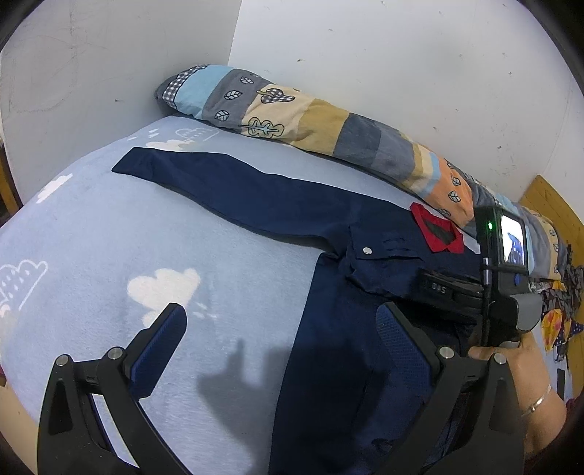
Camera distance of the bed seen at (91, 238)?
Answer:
24.5 cm
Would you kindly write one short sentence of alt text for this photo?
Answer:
A dark garment with one sleeve stretched out lies on a pale printed sheet, with a hand-held gripper in front of it.
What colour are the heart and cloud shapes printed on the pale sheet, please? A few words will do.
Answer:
Cream or off-white
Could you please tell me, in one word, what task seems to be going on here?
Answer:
Folding
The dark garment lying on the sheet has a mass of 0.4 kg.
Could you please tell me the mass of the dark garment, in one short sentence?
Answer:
The dark garment has a mass of 0.4 kg.
